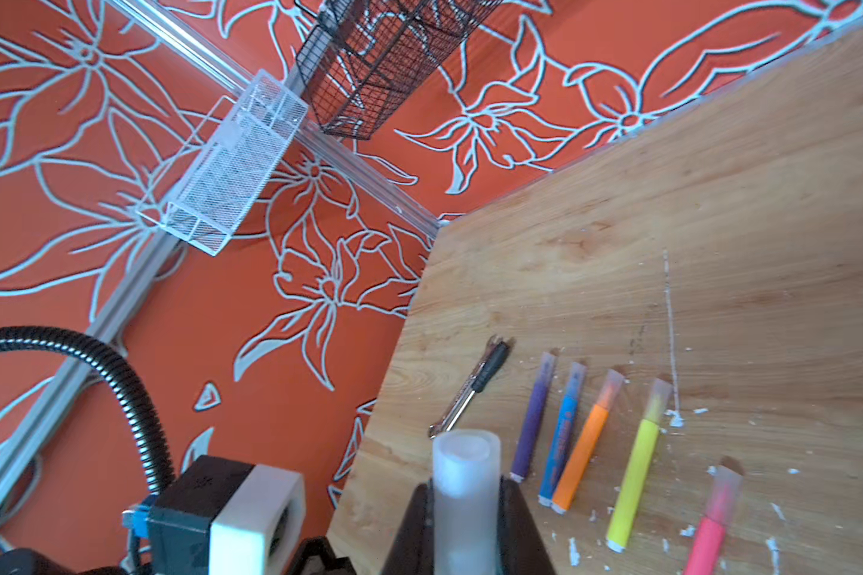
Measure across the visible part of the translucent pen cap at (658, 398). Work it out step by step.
Real size: about 3.5 cm
Edge pixels: (652, 421), (664, 380)
Size in the image = sqrt((664 - 652)^2 + (421 - 380)^2) = 43 px
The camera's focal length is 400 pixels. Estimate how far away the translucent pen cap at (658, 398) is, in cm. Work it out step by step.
Distance = focal length * real size / size in the image = 400 * 3.5 / 43 = 32.6 cm
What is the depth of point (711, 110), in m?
0.473
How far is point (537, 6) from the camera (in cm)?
49.8
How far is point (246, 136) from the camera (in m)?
0.648
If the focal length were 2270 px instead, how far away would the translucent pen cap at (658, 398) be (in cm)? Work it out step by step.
Distance = focal length * real size / size in the image = 2270 * 3.5 / 43 = 184.8 cm
